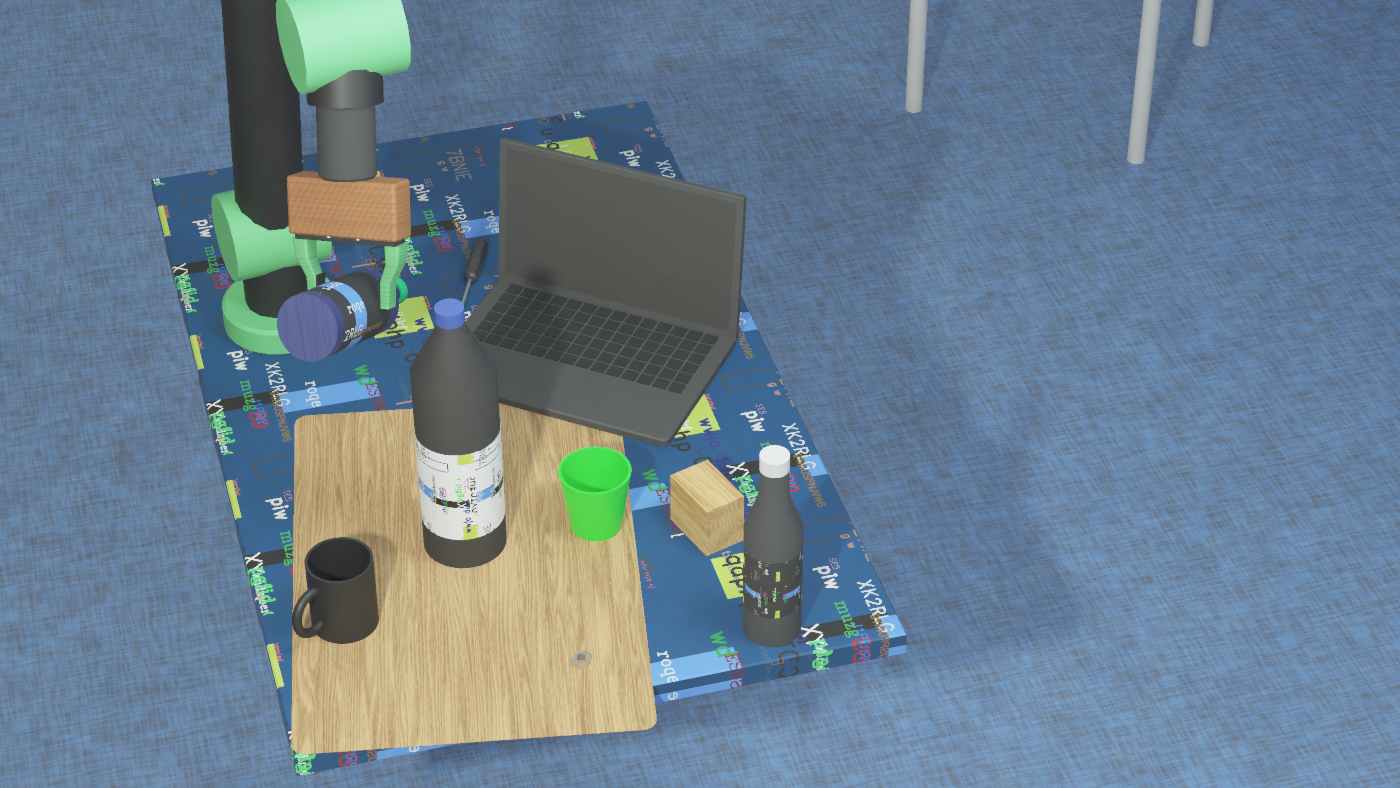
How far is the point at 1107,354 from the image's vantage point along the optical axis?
4492mm

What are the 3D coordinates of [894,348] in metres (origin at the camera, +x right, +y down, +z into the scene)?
(0.289, -0.068, 4.504)

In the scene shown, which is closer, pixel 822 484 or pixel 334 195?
pixel 334 195

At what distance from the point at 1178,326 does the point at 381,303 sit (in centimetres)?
177.4

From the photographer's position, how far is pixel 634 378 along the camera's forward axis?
3.413 m

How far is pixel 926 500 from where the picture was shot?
13.902 ft

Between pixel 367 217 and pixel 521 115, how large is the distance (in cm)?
192.9

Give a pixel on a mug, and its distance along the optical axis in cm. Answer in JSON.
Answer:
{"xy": [339, 592], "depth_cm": 305.3}

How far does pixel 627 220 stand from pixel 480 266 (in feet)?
0.743

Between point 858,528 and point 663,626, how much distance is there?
3.630ft

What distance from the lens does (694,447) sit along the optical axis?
10.954 feet

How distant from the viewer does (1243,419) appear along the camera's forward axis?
437.3 centimetres

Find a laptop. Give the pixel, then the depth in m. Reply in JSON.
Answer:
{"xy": [610, 291], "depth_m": 3.506}

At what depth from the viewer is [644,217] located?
11.274ft

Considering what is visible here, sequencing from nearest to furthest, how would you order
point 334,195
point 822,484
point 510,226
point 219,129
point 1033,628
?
point 334,195
point 822,484
point 510,226
point 1033,628
point 219,129

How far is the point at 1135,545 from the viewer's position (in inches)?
163.90

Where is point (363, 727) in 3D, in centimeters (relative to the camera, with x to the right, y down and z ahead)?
(-33.3, 33.0, 300.5)

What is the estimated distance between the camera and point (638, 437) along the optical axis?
3342 mm

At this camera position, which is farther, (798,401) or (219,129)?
(219,129)
